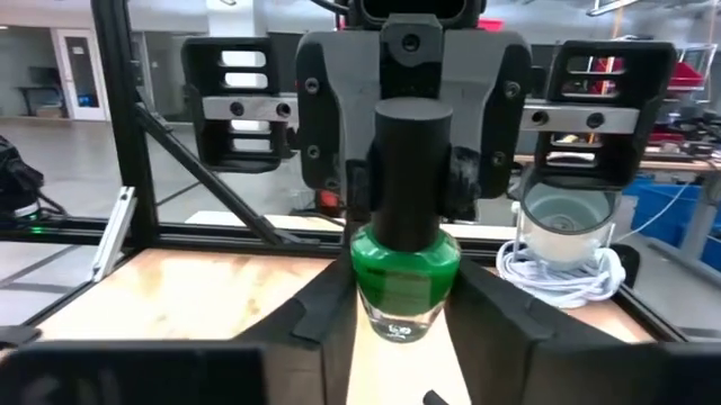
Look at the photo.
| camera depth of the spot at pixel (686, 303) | 208.1 cm |
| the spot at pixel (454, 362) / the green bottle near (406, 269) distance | 34.6 cm |
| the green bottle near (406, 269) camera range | 8.4 cm |
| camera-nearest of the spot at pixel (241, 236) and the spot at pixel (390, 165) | The spot at pixel (390, 165) |
